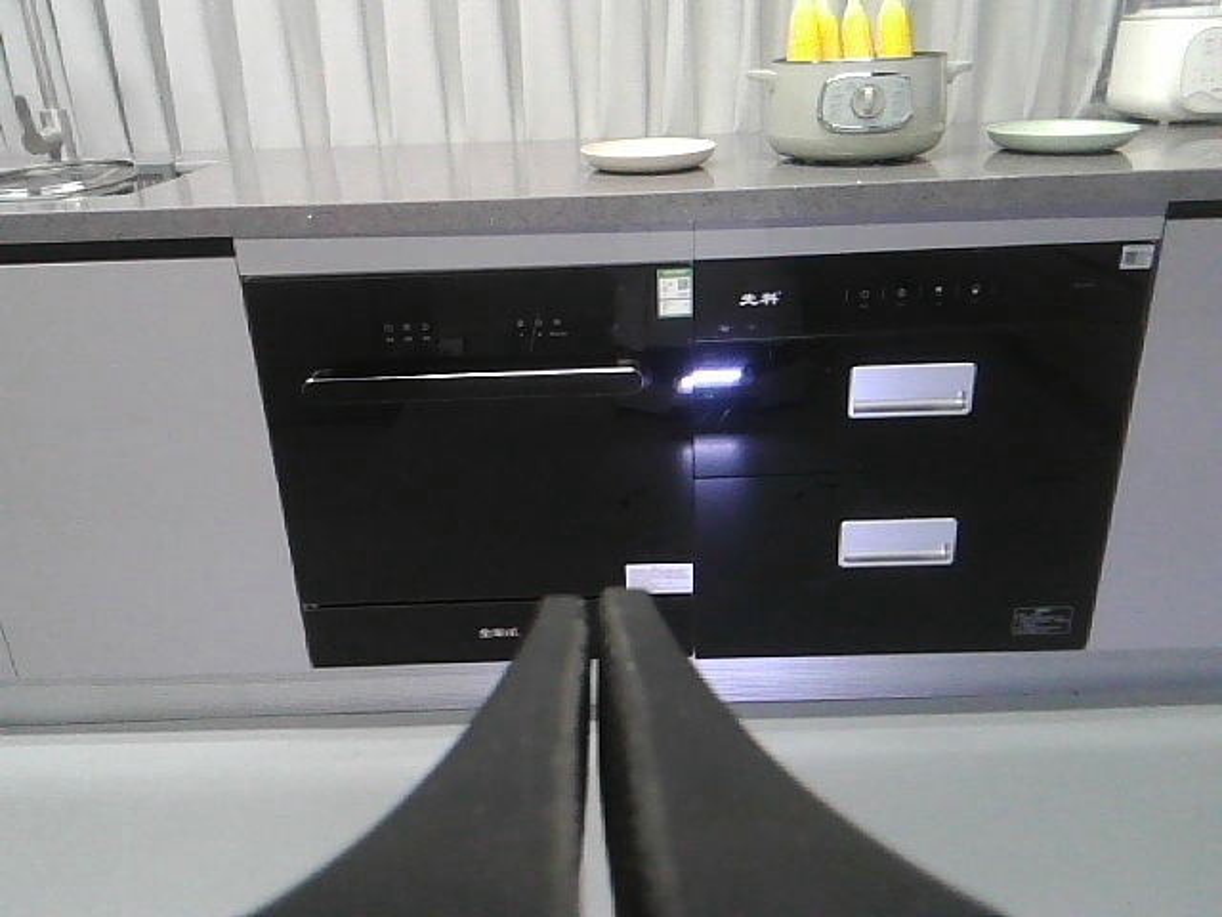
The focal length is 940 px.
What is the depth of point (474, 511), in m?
1.34
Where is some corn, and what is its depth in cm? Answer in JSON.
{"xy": [898, 48], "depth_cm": 132.9}
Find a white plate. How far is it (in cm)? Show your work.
Pixel: (634, 161)
Edge pixels: (585, 155), (709, 155)
Span in the image = 709 - 585 = 124 px
Actual span ~ 17.0 cm
Depth = focal length * actual span / span in the image = 940 * 17.0 / 124 = 128.9 cm
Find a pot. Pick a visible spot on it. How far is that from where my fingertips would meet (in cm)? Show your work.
Where the fingertips would meet: pixel (591, 656), depth ~ 12.0 cm
Pot: pixel (833, 109), depth ~ 123.1 cm
Ahead = object depth - fingertip depth = 123.1 - 12.0 = 111.1 cm
Right of the fingertips ~ 31.6 cm
Down from the fingertips ~ -43.3 cm
Total distance = sqrt(ahead**2 + right**2 + down**2) = sqrt(111.1**2 + 31.6**2 + (-43.3)**2) = 123.4 cm
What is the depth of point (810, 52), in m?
1.32
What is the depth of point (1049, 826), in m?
1.25
